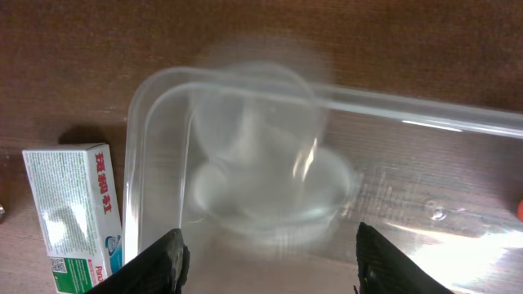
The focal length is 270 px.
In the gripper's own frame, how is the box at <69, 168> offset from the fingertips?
0.135 m left; 0.021 m down; 0.090 m forward

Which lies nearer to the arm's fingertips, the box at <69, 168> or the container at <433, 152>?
the container

